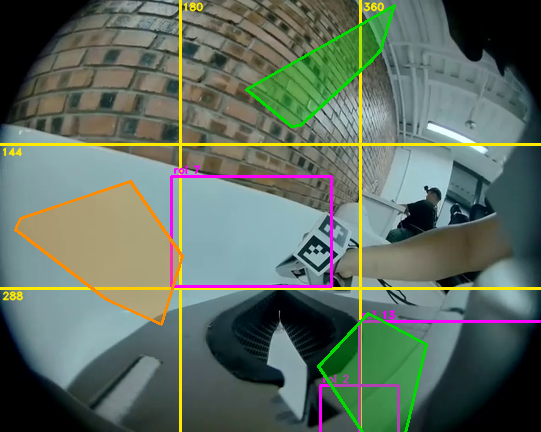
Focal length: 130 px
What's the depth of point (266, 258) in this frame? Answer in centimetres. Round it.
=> Around 51 cm.
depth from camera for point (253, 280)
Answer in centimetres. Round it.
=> Around 50 cm.
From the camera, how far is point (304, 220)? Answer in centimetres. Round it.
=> Around 55 cm.
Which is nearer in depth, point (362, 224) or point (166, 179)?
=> Point (166, 179).
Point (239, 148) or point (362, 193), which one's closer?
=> Point (239, 148).
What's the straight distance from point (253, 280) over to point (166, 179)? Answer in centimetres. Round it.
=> Around 47 cm.
